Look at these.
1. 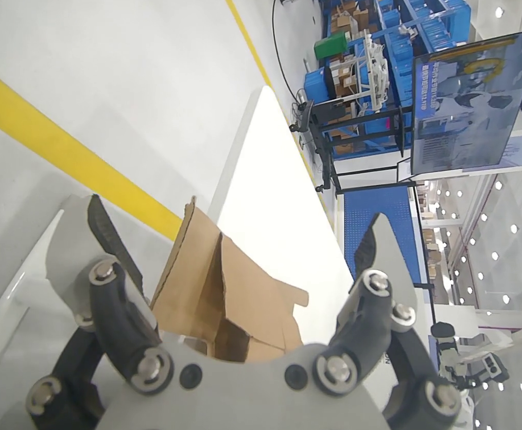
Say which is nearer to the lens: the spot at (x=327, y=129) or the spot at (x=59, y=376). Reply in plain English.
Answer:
Between the spot at (x=327, y=129) and the spot at (x=59, y=376), the one closer to the camera is the spot at (x=59, y=376).
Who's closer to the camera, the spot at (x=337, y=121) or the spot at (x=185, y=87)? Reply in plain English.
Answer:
In this photo, of the spot at (x=337, y=121) and the spot at (x=185, y=87), the one closer to the camera is the spot at (x=185, y=87).
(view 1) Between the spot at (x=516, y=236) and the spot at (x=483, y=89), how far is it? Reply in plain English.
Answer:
The 3D distance between the spot at (x=483, y=89) and the spot at (x=516, y=236) comes to 3.96 meters.
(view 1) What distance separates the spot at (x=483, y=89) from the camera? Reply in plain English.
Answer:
The distance between the lens and the spot at (x=483, y=89) is 1.81 meters.
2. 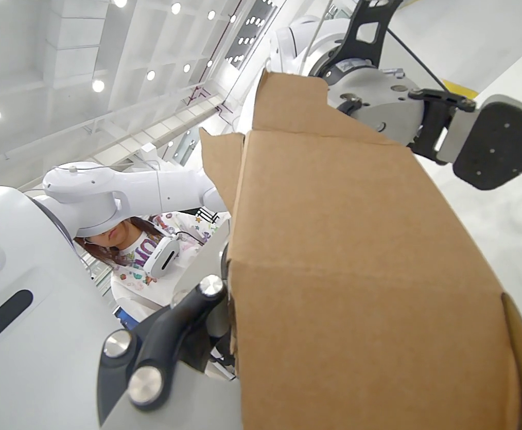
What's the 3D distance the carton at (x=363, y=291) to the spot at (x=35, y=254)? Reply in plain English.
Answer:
The segment joining the carton at (x=363, y=291) and the spot at (x=35, y=254) has a length of 0.39 meters.
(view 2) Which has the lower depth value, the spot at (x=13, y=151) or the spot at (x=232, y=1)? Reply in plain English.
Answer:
When the spot at (x=13, y=151) and the spot at (x=232, y=1) are compared by distance to the camera, the closer is the spot at (x=13, y=151).
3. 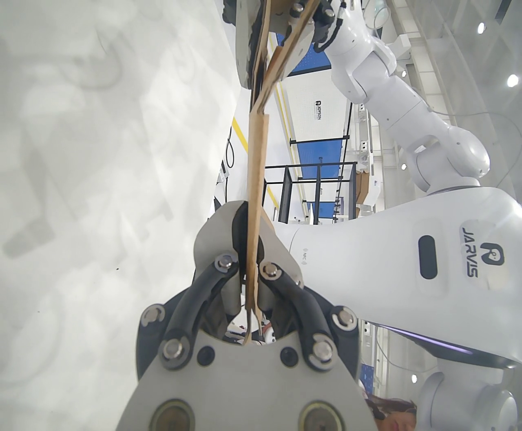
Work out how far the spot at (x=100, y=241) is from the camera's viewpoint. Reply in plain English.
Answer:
The spot at (x=100, y=241) is at a depth of 0.21 meters.
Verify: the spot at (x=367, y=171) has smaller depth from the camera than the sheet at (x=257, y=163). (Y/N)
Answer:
N
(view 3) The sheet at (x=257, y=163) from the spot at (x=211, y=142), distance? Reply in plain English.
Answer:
The real-world distance between the sheet at (x=257, y=163) and the spot at (x=211, y=142) is approximately 0.39 meters.
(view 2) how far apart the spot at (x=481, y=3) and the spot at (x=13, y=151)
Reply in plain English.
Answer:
The real-world distance between the spot at (x=481, y=3) and the spot at (x=13, y=151) is approximately 6.12 meters.
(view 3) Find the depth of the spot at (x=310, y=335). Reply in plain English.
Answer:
The distance between the lens and the spot at (x=310, y=335) is 0.06 meters.
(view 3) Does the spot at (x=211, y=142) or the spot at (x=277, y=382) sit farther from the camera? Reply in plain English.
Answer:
Of the spot at (x=211, y=142) and the spot at (x=277, y=382), the camera is farther from the spot at (x=211, y=142).
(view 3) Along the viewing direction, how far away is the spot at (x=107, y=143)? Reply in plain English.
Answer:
The scene depth at the spot at (x=107, y=143) is 0.22 meters.
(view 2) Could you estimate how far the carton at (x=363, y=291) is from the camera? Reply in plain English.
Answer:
From the lens, the carton at (x=363, y=291) is about 0.07 meters away.
